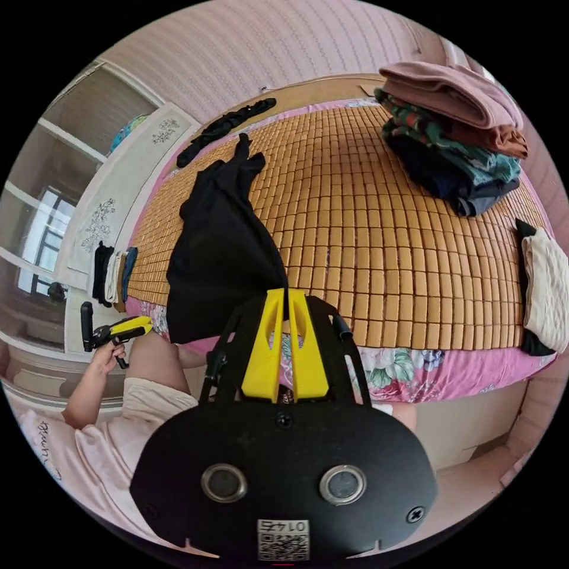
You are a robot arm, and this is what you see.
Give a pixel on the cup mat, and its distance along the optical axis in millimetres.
Cup mat not visible.
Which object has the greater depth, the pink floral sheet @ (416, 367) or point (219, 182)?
Point (219, 182).
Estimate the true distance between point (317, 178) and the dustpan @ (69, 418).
Not visible.
